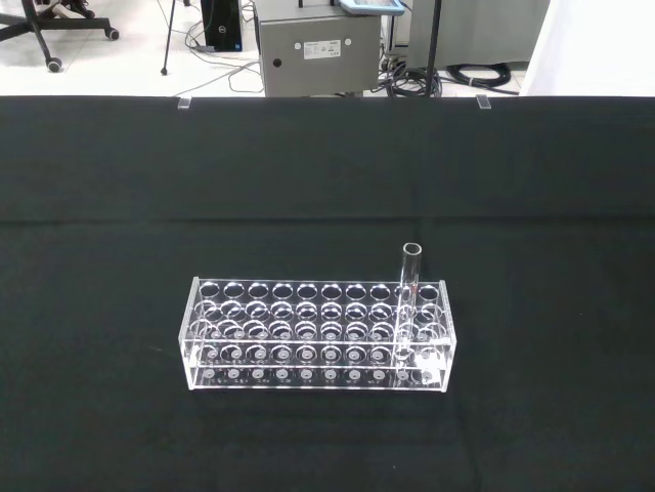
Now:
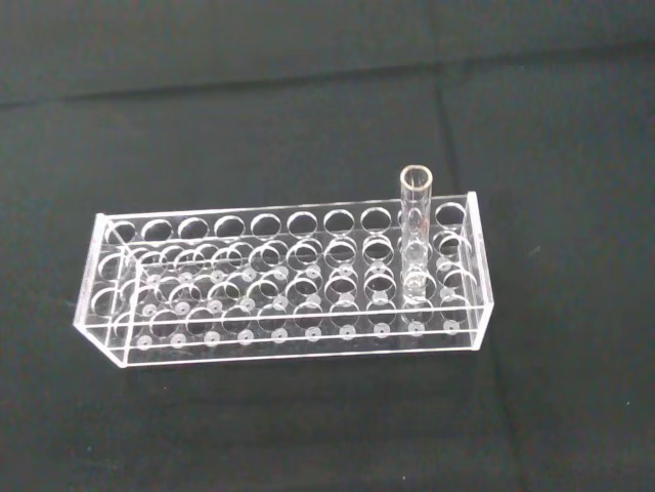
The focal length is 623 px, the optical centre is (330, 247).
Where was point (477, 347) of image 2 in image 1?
[445, 389]
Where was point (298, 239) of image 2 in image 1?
[328, 300]
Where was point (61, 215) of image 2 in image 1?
[149, 290]
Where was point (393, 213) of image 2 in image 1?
[391, 289]
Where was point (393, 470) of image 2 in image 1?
[385, 463]
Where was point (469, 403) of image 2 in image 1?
[438, 424]
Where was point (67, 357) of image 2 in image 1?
[150, 379]
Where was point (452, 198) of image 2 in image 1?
[430, 283]
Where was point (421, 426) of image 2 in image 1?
[405, 436]
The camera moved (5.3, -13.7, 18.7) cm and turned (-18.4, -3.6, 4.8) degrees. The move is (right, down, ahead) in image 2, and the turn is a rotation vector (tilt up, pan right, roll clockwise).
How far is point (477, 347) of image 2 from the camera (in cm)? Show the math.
Same point in image 1: (445, 389)
Lens distortion: small
With the camera's turn undone = (445, 389) rotated by (18.4, 3.6, -4.8) degrees = (487, 175)
Disparity in y = 175 - 347 = -172 px
Pixels from centre = 175 - 247 = -72 px
Depth = (focal length * move down - pixels from centre * move ahead) / disparity = (623 * (-13.7) - (-72) * 18.7) / (-172) = (-8535.1 - (-1346.4)) / (-172) = -7188.7 / (-172) = 41.8 cm
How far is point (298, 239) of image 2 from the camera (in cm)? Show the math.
Same point in image 1: (328, 300)
Lens distortion: small
With the camera's turn undone = (328, 300) rotated by (18.4, 3.6, -4.8) degrees = (364, 95)
Disparity in y = 95 - 239 = -144 px
Pixels from centre = 95 - 247 = -152 px
Depth = (focal length * move down - pixels from centre * move ahead) / disparity = (623 * (-13.7) - (-152) * 18.7) / (-144) = (-8535.1 - (-2842.4)) / (-144) = -5692.7 / (-144) = 39.5 cm
